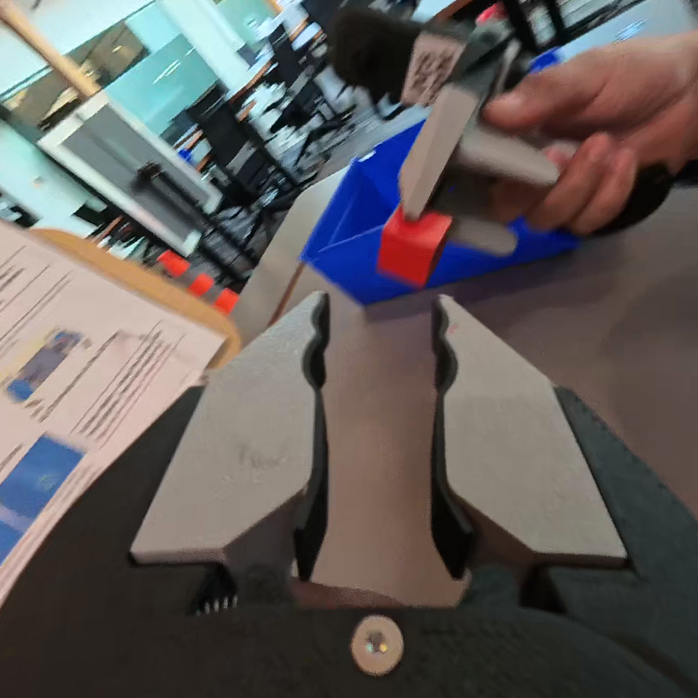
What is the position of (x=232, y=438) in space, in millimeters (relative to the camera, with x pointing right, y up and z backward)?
(-21, -16, -84)

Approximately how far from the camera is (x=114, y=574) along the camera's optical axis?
6.4 cm

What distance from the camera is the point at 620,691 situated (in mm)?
45

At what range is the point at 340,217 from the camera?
56.5 cm

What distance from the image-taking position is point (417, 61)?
249mm

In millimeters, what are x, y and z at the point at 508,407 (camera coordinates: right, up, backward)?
(32, -12, -87)

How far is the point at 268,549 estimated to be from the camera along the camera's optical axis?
0.226 ft

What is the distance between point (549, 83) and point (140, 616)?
0.235 metres

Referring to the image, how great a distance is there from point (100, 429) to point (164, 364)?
0.073 meters

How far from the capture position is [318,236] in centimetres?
53.1

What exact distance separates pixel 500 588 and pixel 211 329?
1.394ft

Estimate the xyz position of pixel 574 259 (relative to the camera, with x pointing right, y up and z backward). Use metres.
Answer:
(0.204, 0.081, -0.379)

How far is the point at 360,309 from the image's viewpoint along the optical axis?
55.8 centimetres

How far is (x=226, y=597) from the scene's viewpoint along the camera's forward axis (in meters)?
0.067

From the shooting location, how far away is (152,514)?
71mm
